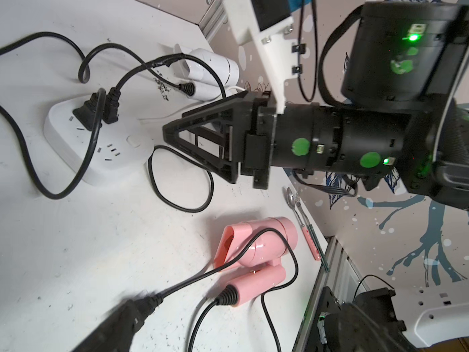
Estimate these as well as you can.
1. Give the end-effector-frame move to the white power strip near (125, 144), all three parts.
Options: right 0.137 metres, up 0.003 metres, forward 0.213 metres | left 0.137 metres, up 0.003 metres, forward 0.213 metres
left 0.137 metres, up 0.003 metres, forward 0.213 metres
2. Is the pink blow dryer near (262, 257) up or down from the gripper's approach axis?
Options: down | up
down
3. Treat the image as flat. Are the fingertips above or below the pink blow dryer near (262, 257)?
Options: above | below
below
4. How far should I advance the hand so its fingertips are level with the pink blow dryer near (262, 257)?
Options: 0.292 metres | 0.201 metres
0.201 metres
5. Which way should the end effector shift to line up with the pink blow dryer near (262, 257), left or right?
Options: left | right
right
